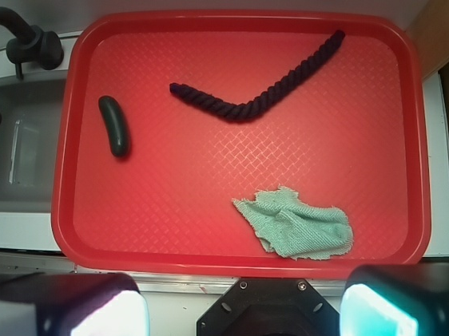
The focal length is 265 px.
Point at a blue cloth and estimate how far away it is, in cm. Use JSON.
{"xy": [293, 224], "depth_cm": 25.9}
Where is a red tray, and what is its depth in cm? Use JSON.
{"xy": [246, 24], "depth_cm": 29.0}
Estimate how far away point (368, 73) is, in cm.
28.6
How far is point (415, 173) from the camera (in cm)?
26.6
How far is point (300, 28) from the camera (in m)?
0.290
